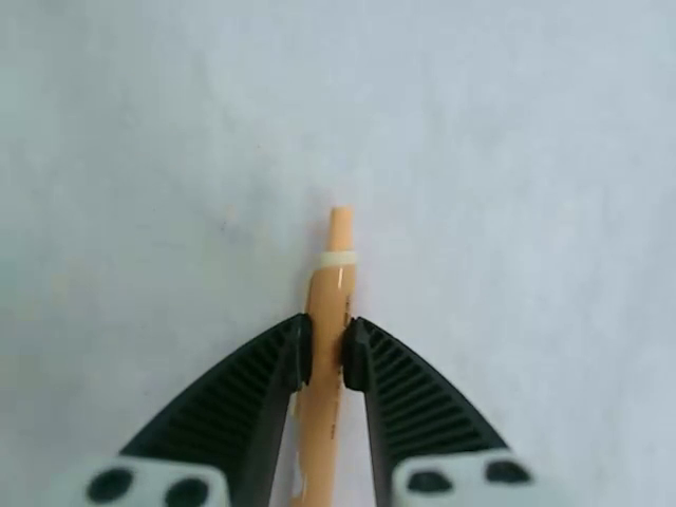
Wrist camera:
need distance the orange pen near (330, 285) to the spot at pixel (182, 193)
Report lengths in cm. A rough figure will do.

5 centimeters.

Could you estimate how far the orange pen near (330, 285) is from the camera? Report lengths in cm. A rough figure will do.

13 centimeters.

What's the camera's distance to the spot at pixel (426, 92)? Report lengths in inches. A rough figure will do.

5 inches.

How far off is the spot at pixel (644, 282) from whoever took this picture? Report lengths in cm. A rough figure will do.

14 centimeters.

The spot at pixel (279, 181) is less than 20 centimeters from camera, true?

Yes.

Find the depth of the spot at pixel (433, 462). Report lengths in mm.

79 millimeters.

